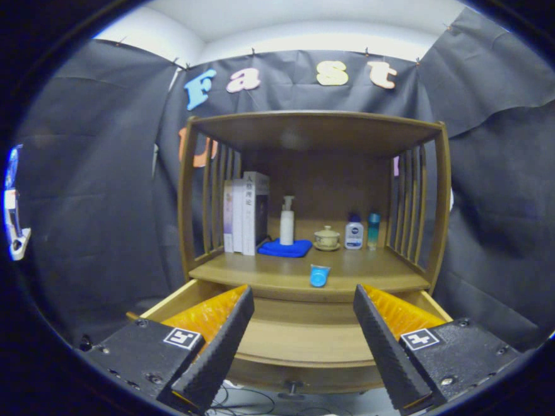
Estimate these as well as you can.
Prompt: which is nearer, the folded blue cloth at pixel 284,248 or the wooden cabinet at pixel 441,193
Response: wooden cabinet

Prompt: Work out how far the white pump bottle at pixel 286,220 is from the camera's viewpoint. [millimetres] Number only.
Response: 662

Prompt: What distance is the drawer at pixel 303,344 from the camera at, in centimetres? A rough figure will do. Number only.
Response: 30

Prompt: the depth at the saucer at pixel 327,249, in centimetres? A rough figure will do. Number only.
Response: 61

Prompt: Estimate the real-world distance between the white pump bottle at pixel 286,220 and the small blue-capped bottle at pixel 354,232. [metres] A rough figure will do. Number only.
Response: 0.23

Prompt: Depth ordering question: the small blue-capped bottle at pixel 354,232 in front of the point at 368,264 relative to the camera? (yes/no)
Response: No

